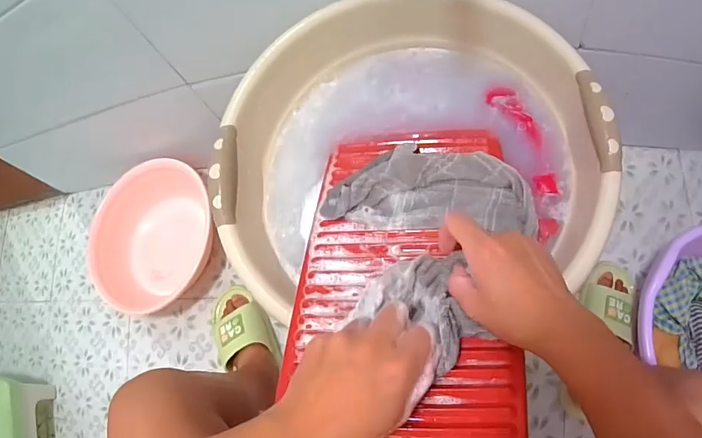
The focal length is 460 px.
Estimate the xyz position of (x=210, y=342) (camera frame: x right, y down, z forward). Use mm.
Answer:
(-289, 244, 885)

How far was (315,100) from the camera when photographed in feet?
1.88

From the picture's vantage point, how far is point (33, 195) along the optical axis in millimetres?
1149

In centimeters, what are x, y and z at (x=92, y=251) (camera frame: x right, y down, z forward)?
(-58.1, 5.2, 91.8)

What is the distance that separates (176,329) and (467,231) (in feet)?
2.55

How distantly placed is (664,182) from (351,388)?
34.19 inches

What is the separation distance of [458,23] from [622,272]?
547mm

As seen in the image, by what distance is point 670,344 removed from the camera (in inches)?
26.56

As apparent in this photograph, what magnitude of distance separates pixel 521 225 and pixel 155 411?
0.38 m

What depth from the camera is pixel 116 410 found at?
0.37m

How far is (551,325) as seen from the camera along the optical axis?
28.0cm

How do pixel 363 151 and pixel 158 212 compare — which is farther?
pixel 158 212

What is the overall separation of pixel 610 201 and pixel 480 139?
0.17 metres

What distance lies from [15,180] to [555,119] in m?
1.45

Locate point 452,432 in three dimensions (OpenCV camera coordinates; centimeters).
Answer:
(7.2, 14.9, 29.5)

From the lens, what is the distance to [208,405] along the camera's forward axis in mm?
400

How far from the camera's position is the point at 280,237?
52.4 cm

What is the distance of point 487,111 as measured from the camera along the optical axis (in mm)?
523

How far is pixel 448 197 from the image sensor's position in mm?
432
